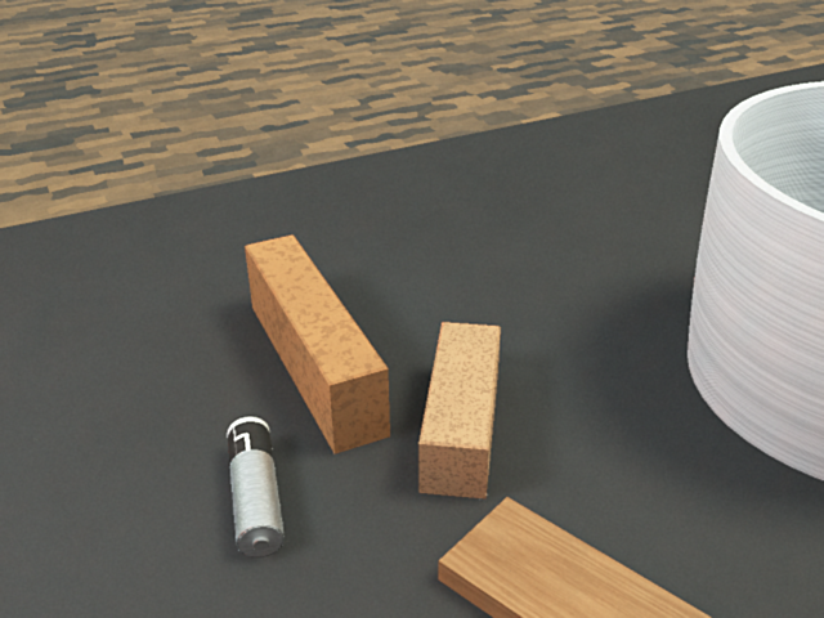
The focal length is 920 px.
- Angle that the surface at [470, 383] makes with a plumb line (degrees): 90°
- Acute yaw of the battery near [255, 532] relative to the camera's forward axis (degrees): 12°
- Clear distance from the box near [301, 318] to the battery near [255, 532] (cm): 2 cm
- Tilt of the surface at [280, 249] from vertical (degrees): 90°
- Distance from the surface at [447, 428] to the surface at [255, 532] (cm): 7 cm
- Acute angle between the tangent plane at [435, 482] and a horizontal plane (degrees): 90°
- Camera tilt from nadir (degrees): 56°
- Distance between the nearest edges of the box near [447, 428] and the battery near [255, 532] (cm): 5 cm
